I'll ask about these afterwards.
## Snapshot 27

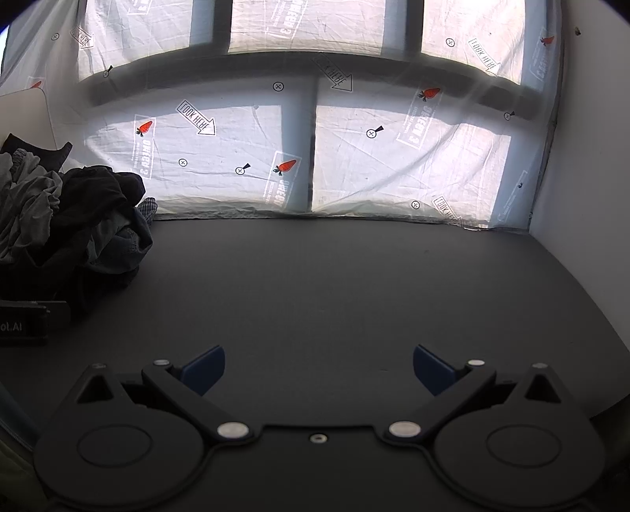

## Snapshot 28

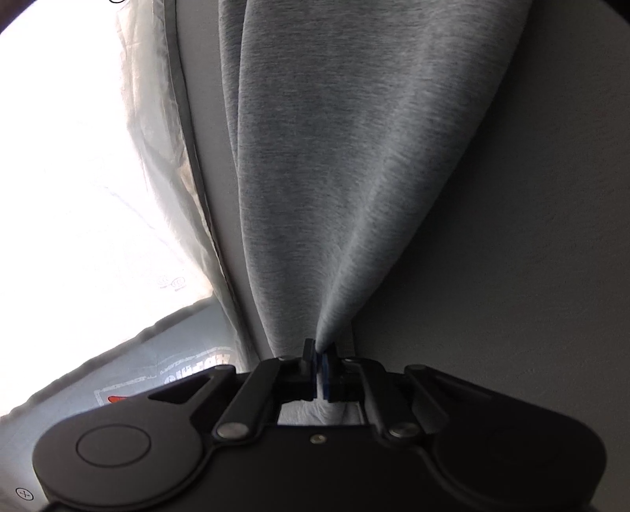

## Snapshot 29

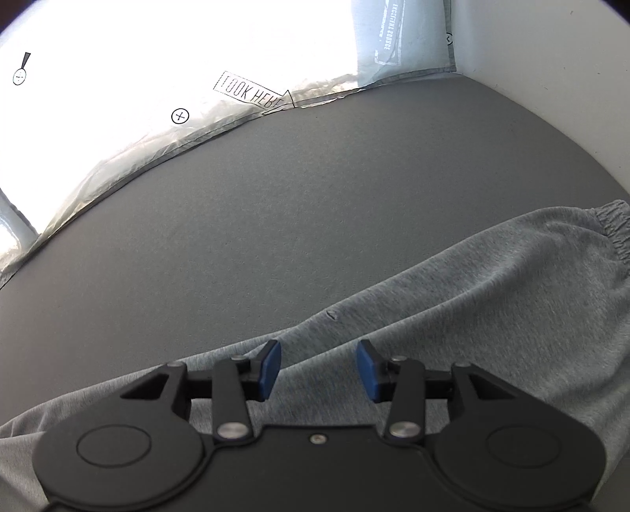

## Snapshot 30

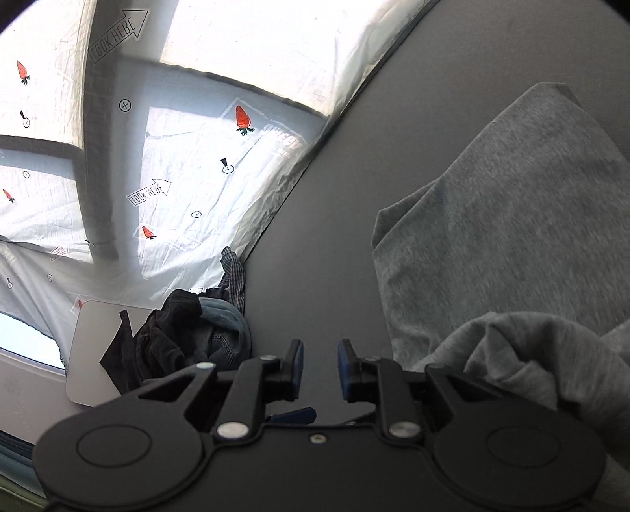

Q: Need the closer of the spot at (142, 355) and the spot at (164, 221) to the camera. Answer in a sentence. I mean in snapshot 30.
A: Between the spot at (142, 355) and the spot at (164, 221), the lens is nearest to the spot at (142, 355).
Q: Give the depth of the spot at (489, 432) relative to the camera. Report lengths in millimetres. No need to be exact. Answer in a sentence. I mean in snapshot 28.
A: Measured from the camera, the spot at (489, 432) is 50 millimetres away.
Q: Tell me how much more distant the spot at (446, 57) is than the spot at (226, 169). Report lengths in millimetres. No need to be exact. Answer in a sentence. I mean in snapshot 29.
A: The extra depth of the spot at (446, 57) over the spot at (226, 169) is 60 millimetres.
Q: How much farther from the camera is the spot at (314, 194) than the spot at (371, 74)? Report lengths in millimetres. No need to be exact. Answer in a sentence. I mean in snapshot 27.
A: The spot at (314, 194) is more remote from the camera than the spot at (371, 74) by 220 millimetres.
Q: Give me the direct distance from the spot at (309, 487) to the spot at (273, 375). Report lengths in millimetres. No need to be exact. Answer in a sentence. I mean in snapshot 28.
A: Taking depth into account, the spot at (309, 487) and the spot at (273, 375) are 48 millimetres apart.
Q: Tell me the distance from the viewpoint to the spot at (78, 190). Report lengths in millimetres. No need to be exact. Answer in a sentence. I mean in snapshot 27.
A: Measured from the camera, the spot at (78, 190) is 440 millimetres away.
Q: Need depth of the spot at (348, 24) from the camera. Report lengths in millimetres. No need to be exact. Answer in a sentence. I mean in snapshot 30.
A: The depth of the spot at (348, 24) is 347 millimetres.
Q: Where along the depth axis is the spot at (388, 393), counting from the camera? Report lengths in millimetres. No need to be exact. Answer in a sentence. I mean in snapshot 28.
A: Seen from the camera, the spot at (388, 393) lies at a depth of 74 millimetres.
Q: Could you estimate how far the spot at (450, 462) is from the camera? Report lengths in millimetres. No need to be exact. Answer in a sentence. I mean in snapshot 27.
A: Seen from the camera, the spot at (450, 462) lies at a depth of 44 millimetres.
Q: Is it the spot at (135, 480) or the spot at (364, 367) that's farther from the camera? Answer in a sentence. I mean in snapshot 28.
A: Of the pair the spot at (135, 480) and the spot at (364, 367), the one farther out is the spot at (364, 367).
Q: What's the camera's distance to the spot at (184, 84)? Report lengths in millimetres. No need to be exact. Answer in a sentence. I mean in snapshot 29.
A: The spot at (184, 84) lies at roughly 356 millimetres from the camera.
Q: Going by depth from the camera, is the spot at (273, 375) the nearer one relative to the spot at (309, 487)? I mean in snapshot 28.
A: no
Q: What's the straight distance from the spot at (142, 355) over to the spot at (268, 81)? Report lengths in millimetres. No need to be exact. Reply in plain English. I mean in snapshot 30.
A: Straight-line distance, the spot at (142, 355) to the spot at (268, 81): 680 millimetres.
